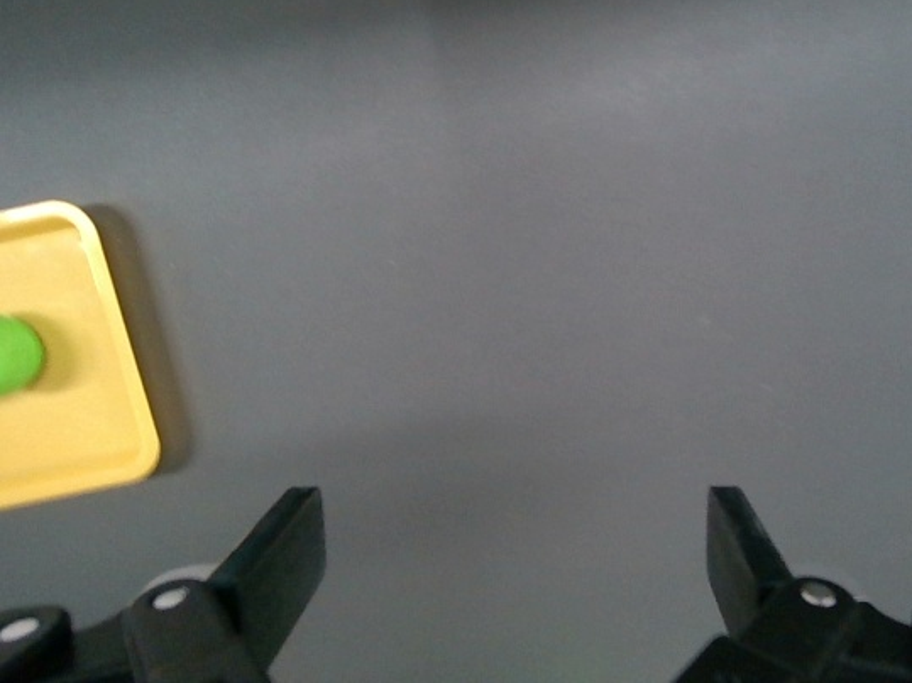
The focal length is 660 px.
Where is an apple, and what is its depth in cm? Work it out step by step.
Location: (19, 355)
Edge pixels: (22, 322), (22, 387)
Apparent span = 387 - 322 = 65 px
Actual span ~ 6.0 cm
Distance = focal length * actual span / apparent span = 660 * 6.0 / 65 = 60.9 cm
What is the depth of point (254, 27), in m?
0.581
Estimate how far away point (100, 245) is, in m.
0.583
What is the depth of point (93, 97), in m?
0.591
